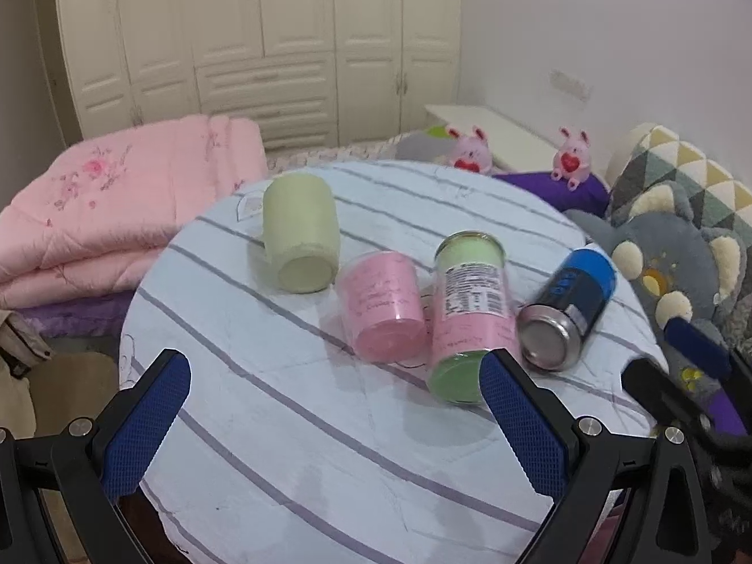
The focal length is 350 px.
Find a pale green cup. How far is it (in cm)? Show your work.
Location: (300, 233)
Endpoints: (261, 238), (339, 226)
Size in the image = sqrt((339 - 261)**2 + (238 - 226)**2) = 79 px
Real size ~ 7.4 cm
Depth = focal length * real size / size in the image = 350 * 7.4 / 79 = 32.8 cm
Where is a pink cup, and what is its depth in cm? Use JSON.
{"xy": [383, 304], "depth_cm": 24.5}
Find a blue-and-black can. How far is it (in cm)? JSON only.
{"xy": [565, 308], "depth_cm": 21.6}
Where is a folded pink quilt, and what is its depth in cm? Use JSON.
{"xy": [124, 201], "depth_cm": 81.9}
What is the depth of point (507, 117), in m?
1.58
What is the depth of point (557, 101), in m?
1.19
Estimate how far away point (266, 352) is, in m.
0.28
